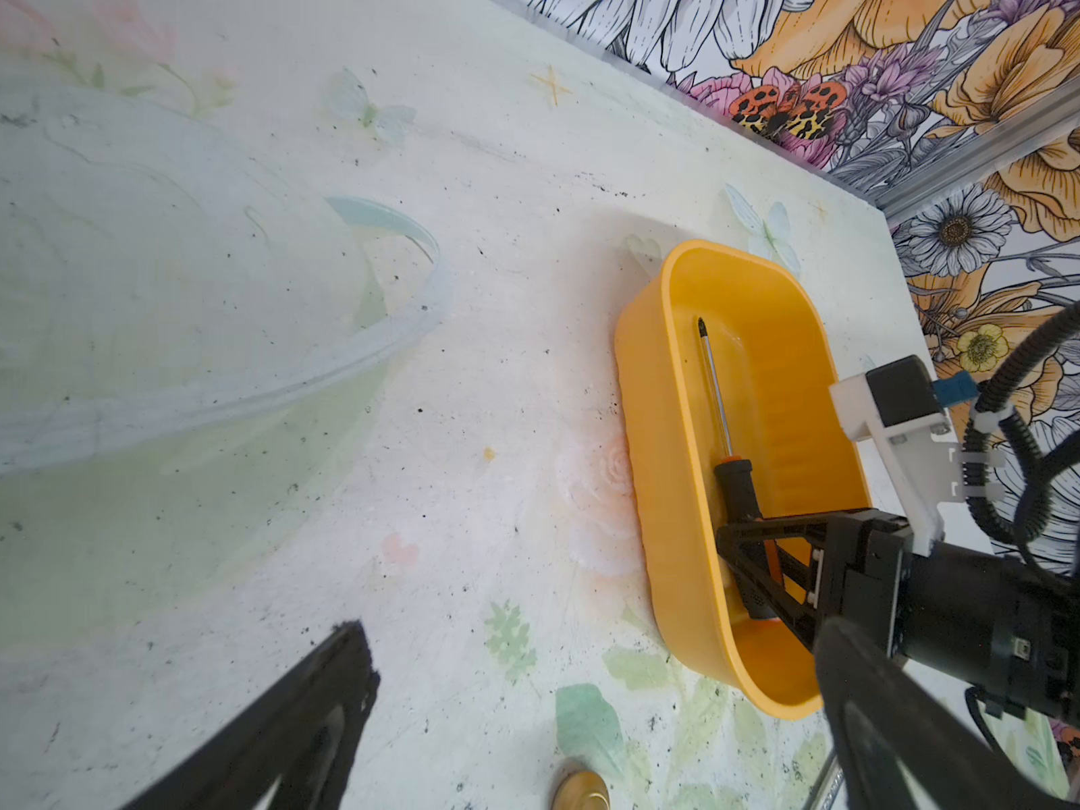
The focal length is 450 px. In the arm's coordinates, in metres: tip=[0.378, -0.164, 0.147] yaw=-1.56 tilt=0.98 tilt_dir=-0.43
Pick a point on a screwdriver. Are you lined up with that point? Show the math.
Screwdriver: pixel (736, 468)
Spot straight below the gripper: (426, 622)
Gap right in the image ≈ 0.191 m
Gap up in the image ≈ 0.085 m
Image right, in the arm's axes = (cos(yaw), sin(yaw)) = (cos(-1.56), sin(-1.56)) = (0.011, -1.000)
Image up, in the arm's axes = (-sin(yaw), cos(yaw)) = (1.000, 0.011)
Move = gap right × image right + gap up × image up = 0.191 × (0.011, -1.000) + 0.085 × (1.000, 0.011) = (0.087, -0.190) m
Goal = tip + move = (0.378, -0.164) + (0.087, -0.190) = (0.465, -0.354) m
Distance to move = √(0.087² + (-0.190)²) = 0.209 m
Lined up (within 0.02 m)? 0.209 ≥ 0.02, so no
